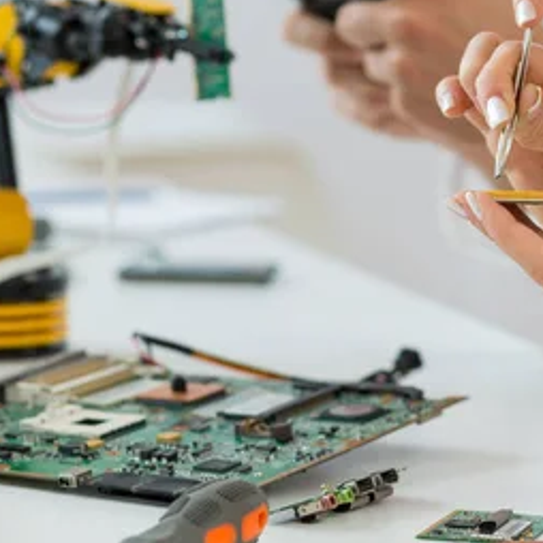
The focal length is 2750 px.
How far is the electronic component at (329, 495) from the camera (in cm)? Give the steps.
Edges: (271, 514), (402, 470)
True size ~ 6.7 cm
Apparent size = sqrt((402 - 271)**2 + (514 - 470)**2) = 138 px
Depth = focal length * true size / apparent size = 2750 * 6.7 / 138 = 133.5 cm
